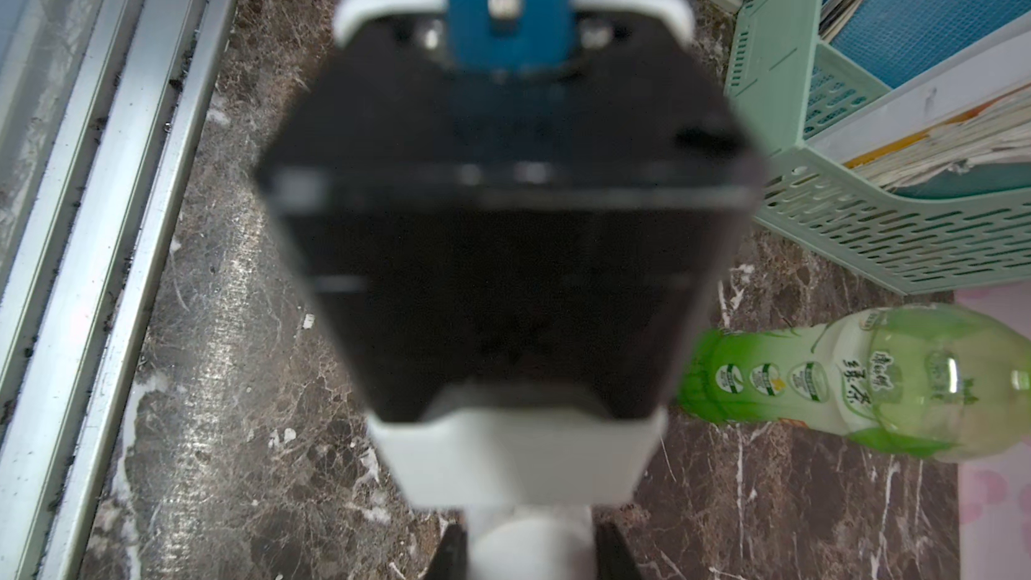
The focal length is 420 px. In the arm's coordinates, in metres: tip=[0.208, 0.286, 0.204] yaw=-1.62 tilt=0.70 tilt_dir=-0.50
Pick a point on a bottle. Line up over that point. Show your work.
Bottle: at (923, 380)
Going straight down, the gripper lands at: (531, 549)
Offset right in the image ≈ 0.181 m
Offset up in the image ≈ 0.037 m
Image right, in the arm's axes = (cos(yaw), sin(yaw)) = (cos(-1.62), sin(-1.62)) = (-0.049, -0.999)
Image up, in the arm's axes = (-sin(yaw), cos(yaw)) = (0.999, -0.049)
Move = offset right × image right + offset up × image up = 0.181 × (-0.049, -0.999) + 0.037 × (0.999, -0.049) = (0.028, -0.183) m
Goal = tip + move = (0.208, 0.286) + (0.028, -0.183) = (0.236, 0.103) m
Distance to move = √(0.028² + (-0.183)²) = 0.185 m
Already lined up (within 0.02 m)? 0.185 ≥ 0.02, so no
